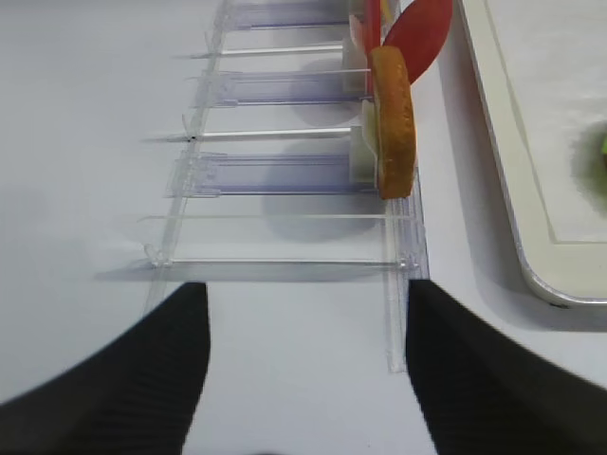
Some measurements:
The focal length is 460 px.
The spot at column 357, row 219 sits 33.1cm from the camera.
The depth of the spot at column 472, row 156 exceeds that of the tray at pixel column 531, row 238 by 4.8cm.
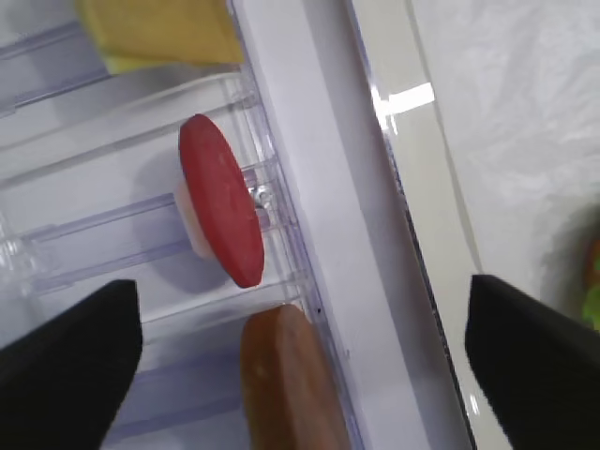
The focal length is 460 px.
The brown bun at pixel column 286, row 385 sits 17.8cm from the camera.
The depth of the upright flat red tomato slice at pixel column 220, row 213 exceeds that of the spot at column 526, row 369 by 9.7cm.
